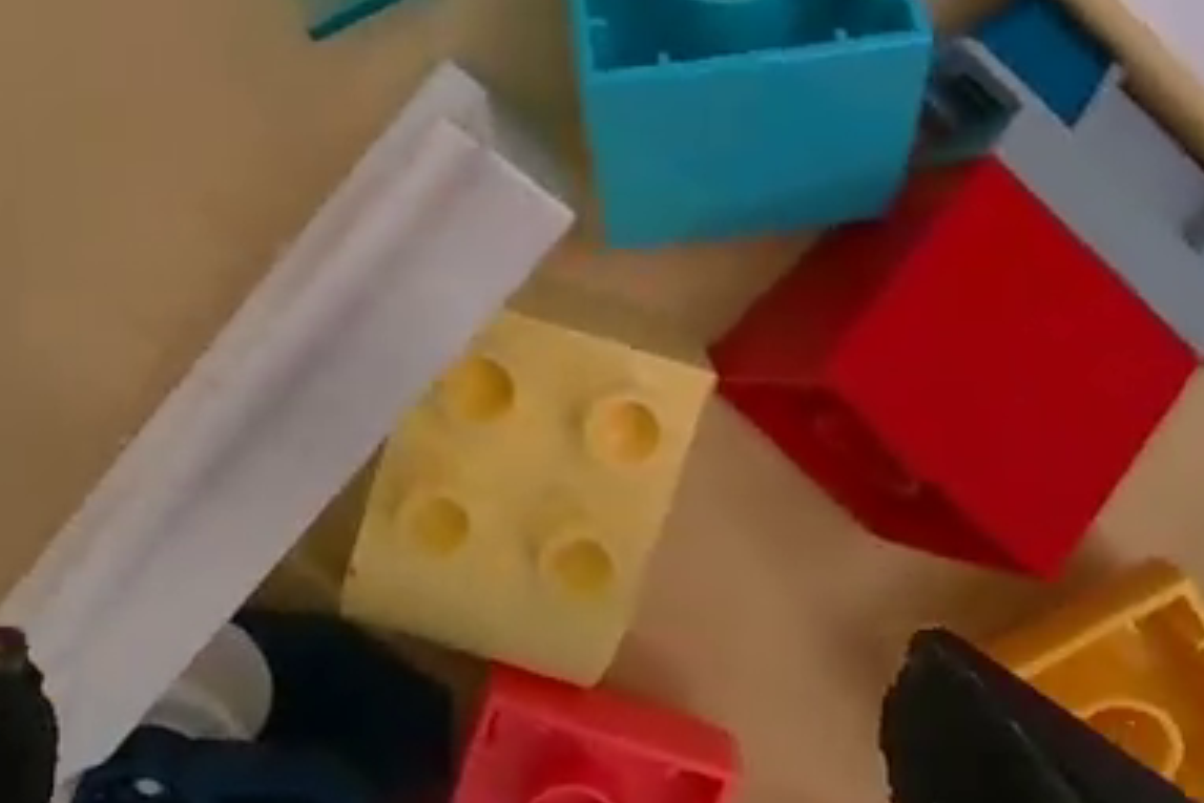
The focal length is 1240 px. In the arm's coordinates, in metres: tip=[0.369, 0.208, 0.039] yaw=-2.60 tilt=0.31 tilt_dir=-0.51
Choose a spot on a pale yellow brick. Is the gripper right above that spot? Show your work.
Pale yellow brick: pixel (527, 492)
Spot straight below the gripper: (522, 496)
Error right in the image ≈ 0.000 m
Error up in the image ≈ 0.000 m
Image right, in the arm's axes = (cos(yaw), sin(yaw)) = (cos(-2.60), sin(-2.60)) = (-0.857, -0.516)
Image up, in the arm's axes = (-sin(yaw), cos(yaw)) = (0.516, -0.857)
Move = error right * image right + error up * image up = 0.000 * (-0.857, -0.516) + 0.000 * (0.516, -0.857) = (0.000, 0.000) m
Target = tip + move = (0.369, 0.208) + (0.000, 0.000) = (0.369, 0.208) m
Length of the move = sqrt(0.000^2 + 0.000^2) = 0.000 m
Lined up (within 0.02 m)? 0.000 < 0.02, so yes
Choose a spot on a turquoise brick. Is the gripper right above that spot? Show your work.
Turquoise brick: pixel (739, 23)
Spot straight below the gripper: (522, 496)
Error right in the image ≈ 0.021 m
Error up in the image ≈ 0.051 m
Image right, in the arm's axes = (cos(yaw), sin(yaw)) = (cos(-2.60), sin(-2.60)) = (-0.857, -0.516)
Image up, in the arm's axes = (-sin(yaw), cos(yaw)) = (0.516, -0.857)
Move = error right * image right + error up * image up = 0.021 * (-0.857, -0.516) + 0.051 * (0.516, -0.857) = (0.008, -0.055) m
Target = tip + move = (0.369, 0.208) + (0.008, -0.055) = (0.377, 0.153) m
Length of the move = sqrt(0.008^2 + (-0.055)^2) = 0.056 m
Lined up (within 0.02 m)? 0.056 >= 0.02, so no
